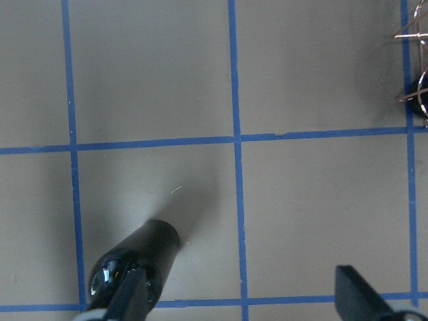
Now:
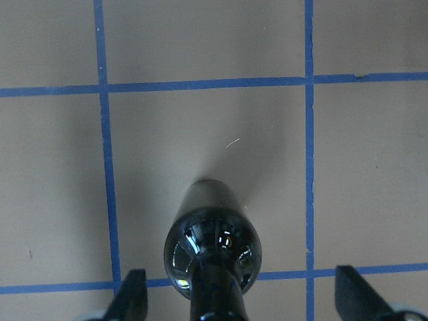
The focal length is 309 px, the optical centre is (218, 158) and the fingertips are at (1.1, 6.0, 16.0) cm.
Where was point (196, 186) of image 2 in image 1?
[143, 225]
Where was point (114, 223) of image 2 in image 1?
[80, 255]
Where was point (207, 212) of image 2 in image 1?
[126, 252]
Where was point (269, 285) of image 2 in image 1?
[208, 311]
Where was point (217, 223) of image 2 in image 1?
[128, 261]
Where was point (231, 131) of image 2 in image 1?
[175, 180]
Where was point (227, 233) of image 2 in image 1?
[133, 269]
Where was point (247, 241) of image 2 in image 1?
[148, 276]
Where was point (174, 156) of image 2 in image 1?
[129, 201]
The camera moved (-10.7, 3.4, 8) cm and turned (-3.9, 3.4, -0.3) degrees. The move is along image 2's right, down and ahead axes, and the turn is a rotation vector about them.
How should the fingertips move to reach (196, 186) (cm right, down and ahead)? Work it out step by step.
Same point in image 1: (143, 225)
Lens distortion: small
Corrected for the turn = (143, 225) rotated by (3.9, -3.4, 0.3) degrees = (124, 204)
Disparity in x = 124 - 196 = -72 px
Pixels from centre = 124 - 218 = -94 px
Depth = (focal length * move right - pixels from centre * move ahead) / disparity = (309 * (-10.7) - (-94) * 8) / (-72) = (-3306.3 - (-752)) / (-72) = -2554.3 / (-72) = 35.5 cm
Right of the camera = (x - centre x) * depth / focal length = (196 - 218) * 35.5 / 309 = -2.5 cm
Down from the camera = (y - centre y) * depth / focal length = (186 - 158) * 35.5 / 309 = 3.2 cm
Offset = (right, down, depth) - fingertips = (-2.5, 3.2, 35.5) - (1.1, 6.0, 16.0) = (-3.6, -2.8, 19.5) cm
Between the fingers? no
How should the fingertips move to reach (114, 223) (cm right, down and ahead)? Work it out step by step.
Same point in image 1: (80, 255)
Lens distortion: small
Corrected for the turn = (80, 255) rotated by (3.9, -3.4, 0.3) degrees = (60, 234)
Disparity in x = 60 - 114 = -54 px
Pixels from centre = 60 - 218 = -158 px
Depth = (focal length * move right - pixels from centre * move ahead) / disparity = (309 * (-10.7) - (-158) * 8) / (-54) = (-3306.3 - (-1264)) / (-54) = -2042.3 / (-54) = 37.8 cm
Right of the camera = (x - centre x) * depth / focal length = (114 - 218) * 37.8 / 309 = -12.7 cm
Down from the camera = (y - centre y) * depth / focal length = (223 - 158) * 37.8 / 309 = 8.0 cm
Offset = (right, down, depth) - fingertips = (-12.7, 8.0, 37.8) - (1.1, 6.0, 16.0) = (-13.8, 2.0, 21.8) cm
Between the fingers? no
